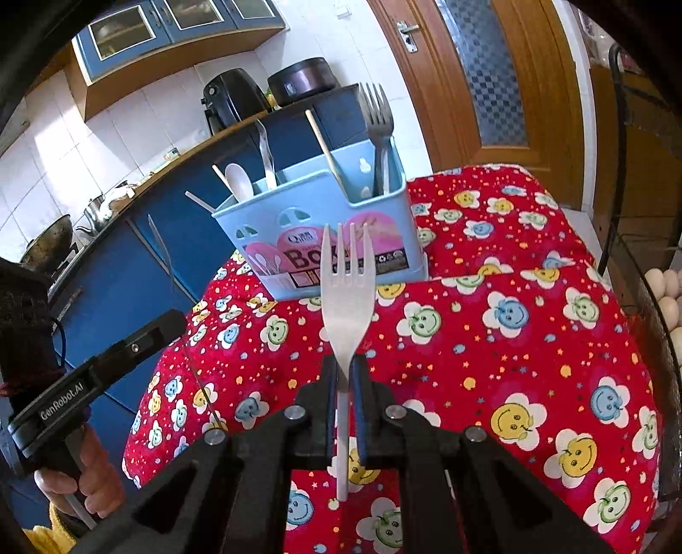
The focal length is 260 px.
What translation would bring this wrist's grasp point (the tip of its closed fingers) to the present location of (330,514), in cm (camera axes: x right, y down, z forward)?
(-0.8, 11.0, 0.1)

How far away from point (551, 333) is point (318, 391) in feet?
0.577

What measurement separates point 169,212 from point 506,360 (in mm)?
733

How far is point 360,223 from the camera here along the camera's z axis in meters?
0.211

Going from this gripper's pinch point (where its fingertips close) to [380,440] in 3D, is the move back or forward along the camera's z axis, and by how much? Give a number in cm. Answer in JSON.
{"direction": "back", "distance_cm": 5.8}

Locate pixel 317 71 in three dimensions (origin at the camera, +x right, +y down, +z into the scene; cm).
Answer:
(-11.3, -102.8, 86.4)

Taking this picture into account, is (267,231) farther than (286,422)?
Yes

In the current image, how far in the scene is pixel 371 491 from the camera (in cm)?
13.4

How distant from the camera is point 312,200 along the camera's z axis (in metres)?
0.201

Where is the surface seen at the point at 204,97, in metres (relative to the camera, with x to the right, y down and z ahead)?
(-0.574, -0.830, 0.745)

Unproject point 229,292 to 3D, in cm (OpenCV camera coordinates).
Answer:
(-18.2, -0.6, 39.8)

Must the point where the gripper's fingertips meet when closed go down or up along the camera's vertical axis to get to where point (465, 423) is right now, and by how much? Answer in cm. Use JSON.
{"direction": "down", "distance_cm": 4.6}

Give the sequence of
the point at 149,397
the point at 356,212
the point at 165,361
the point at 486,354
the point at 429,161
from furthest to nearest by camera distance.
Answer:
the point at 429,161 > the point at 165,361 > the point at 149,397 > the point at 356,212 > the point at 486,354

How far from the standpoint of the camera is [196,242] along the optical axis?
629 millimetres

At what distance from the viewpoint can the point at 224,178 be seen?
0.862ft

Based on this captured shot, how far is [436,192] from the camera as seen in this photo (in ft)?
1.168

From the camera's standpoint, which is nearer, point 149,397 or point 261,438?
point 261,438

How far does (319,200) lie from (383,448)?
0.182 meters

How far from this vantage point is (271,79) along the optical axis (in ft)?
2.959

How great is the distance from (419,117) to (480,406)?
1.344m

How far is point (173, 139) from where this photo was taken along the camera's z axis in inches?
33.58

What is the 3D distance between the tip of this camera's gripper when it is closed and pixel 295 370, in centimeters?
11.3

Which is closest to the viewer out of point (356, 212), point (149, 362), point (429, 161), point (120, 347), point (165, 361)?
point (120, 347)

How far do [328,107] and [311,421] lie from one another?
4.077 ft

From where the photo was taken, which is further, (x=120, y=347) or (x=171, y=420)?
(x=171, y=420)

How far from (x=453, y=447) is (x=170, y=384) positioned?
0.348 m

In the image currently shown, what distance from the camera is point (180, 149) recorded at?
893mm
